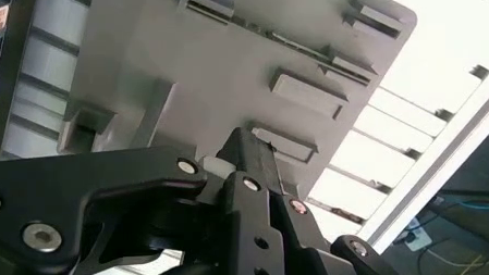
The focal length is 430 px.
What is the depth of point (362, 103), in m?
0.33
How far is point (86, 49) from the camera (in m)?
0.32
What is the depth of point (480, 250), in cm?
140.4
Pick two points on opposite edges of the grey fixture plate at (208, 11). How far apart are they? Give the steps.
Physical size ≈ 21.7 cm
Opposite edges: (88, 15), (376, 85)
Size in pixels = sqrt((376 - 88)^2 + (85 - 15)^2) = 296 px
